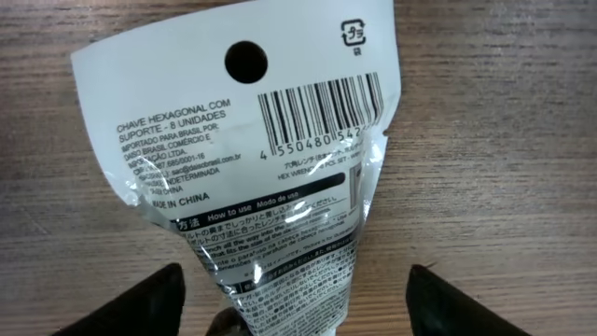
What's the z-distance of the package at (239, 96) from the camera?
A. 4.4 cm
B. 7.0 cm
B
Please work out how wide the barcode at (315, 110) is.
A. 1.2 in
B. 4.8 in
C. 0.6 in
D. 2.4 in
C
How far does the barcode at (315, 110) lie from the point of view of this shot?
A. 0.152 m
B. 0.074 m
B
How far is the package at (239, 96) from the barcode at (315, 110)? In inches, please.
0.7 in
